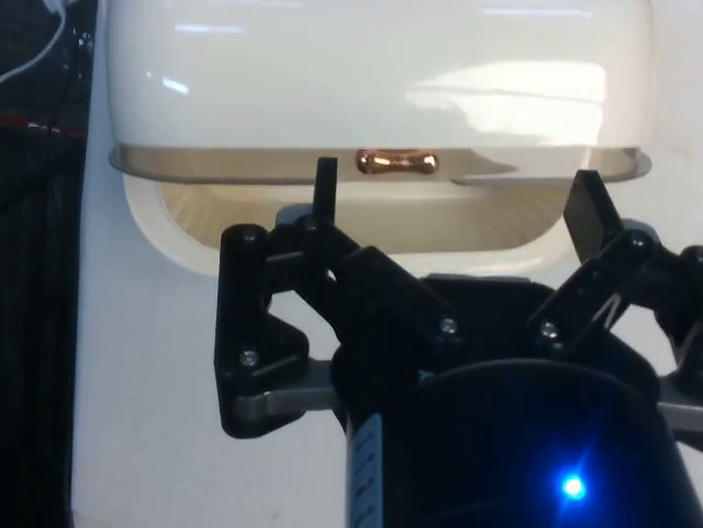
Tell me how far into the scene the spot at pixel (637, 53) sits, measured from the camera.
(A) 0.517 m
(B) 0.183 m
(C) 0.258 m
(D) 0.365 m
D

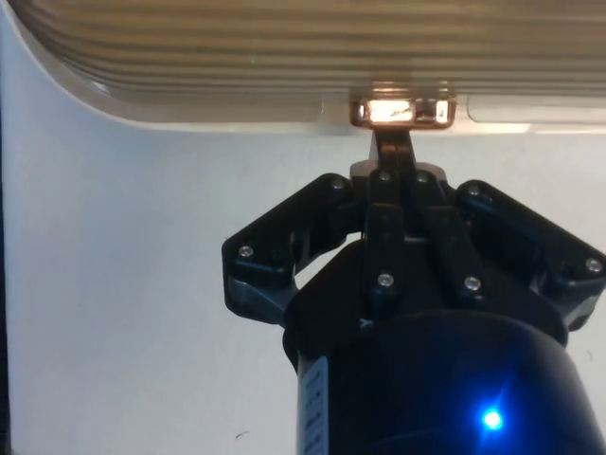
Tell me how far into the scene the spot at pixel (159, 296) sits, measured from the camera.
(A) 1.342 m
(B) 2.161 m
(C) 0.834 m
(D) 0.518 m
D

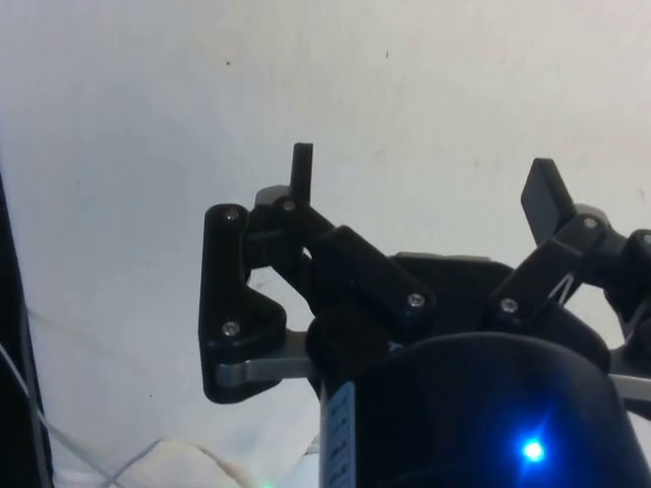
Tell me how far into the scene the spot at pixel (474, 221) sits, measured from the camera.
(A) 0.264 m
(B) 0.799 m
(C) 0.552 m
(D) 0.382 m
C

